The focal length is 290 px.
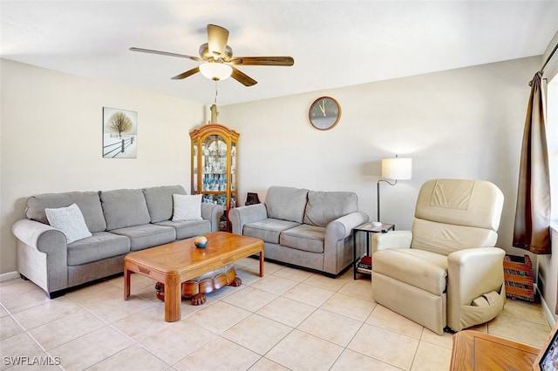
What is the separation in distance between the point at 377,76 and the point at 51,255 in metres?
4.03

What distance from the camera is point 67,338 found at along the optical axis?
2.10m

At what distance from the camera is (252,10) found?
2090 mm

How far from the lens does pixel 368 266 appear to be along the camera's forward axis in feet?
10.9

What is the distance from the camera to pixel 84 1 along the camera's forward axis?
6.58 feet

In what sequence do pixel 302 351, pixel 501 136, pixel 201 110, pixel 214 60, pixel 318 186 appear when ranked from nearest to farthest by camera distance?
pixel 302 351 → pixel 214 60 → pixel 501 136 → pixel 318 186 → pixel 201 110

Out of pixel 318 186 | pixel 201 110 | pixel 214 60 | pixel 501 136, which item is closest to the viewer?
pixel 214 60

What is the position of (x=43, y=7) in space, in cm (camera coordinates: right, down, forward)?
(-172, -130, 209)

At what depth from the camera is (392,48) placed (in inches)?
108

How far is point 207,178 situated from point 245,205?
2.72 feet

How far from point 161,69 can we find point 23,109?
1590 millimetres

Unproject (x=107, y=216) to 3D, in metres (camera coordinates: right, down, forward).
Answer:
(-2.17, 0.39, 3.64)

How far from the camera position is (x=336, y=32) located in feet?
7.99

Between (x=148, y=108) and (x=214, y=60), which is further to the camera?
(x=148, y=108)

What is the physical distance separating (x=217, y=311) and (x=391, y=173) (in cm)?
237

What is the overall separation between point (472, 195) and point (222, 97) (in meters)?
3.89

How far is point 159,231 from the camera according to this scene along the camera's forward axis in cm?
362

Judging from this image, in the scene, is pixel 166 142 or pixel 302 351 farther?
pixel 166 142

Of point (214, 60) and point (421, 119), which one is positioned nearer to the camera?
point (214, 60)

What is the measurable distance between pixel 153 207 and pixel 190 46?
7.79 feet

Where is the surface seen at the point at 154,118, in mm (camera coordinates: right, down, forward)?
(-1987, -1067, 4594)

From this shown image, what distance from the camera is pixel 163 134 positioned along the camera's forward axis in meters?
4.74

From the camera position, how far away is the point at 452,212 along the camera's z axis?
282 centimetres
